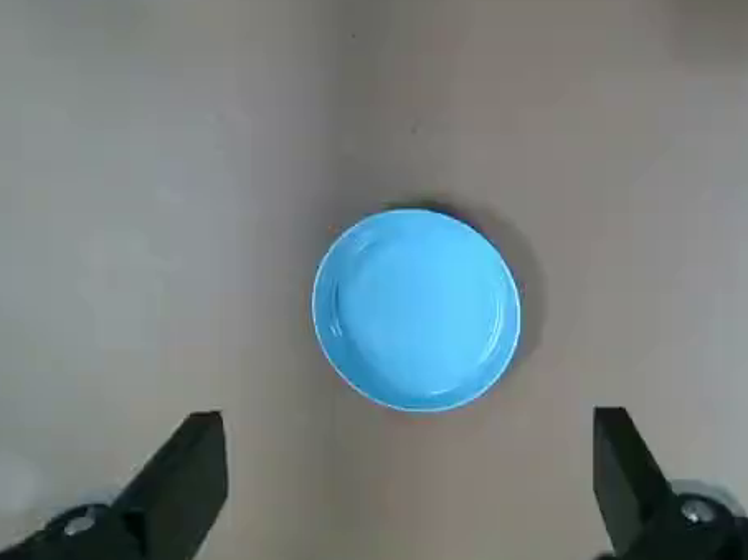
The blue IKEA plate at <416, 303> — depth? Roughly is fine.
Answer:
Roughly 24 inches from the viewpoint.
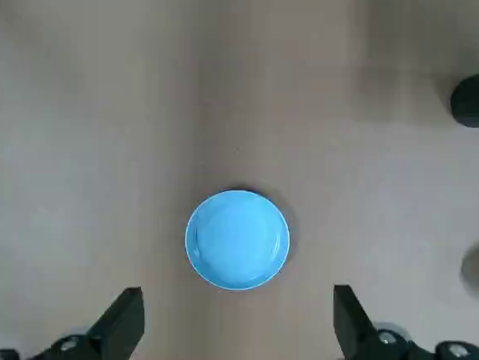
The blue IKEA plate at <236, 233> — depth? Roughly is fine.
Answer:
Roughly 25 inches from the viewpoint.
